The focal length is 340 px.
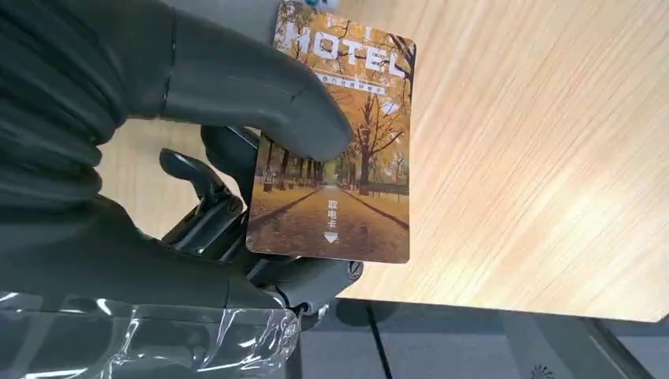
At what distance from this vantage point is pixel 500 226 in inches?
9.55

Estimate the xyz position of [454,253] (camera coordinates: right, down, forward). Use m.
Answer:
(0.087, 0.045, 0.248)

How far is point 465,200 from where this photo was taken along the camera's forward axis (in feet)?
0.718

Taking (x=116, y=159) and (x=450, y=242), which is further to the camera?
(x=450, y=242)

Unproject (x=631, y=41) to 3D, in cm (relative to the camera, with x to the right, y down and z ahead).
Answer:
(15.6, -8.0, 17.8)

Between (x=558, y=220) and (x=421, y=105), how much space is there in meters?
0.163

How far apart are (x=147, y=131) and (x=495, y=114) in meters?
0.183

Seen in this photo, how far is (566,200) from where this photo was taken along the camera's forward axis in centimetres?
24.4

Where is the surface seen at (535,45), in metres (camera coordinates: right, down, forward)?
(0.098, -0.072, 0.167)

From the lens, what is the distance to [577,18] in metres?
0.164

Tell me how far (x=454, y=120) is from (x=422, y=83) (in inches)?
1.21

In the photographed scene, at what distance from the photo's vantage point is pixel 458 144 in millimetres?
192

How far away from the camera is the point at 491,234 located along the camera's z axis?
0.807 ft

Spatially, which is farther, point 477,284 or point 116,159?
point 477,284

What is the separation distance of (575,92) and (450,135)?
2.98 inches

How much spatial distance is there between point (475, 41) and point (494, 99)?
0.035 m

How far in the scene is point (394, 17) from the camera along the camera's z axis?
145 mm

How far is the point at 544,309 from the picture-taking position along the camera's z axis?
0.327 metres

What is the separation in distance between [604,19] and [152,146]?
0.236m

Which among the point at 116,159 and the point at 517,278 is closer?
the point at 116,159

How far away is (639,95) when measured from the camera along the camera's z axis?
0.662 feet
